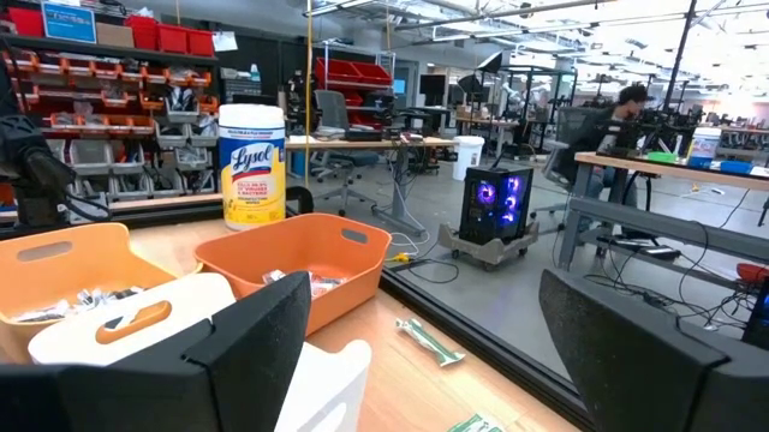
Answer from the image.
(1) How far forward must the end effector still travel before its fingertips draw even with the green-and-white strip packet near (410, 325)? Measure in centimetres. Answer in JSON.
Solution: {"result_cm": 26.7}
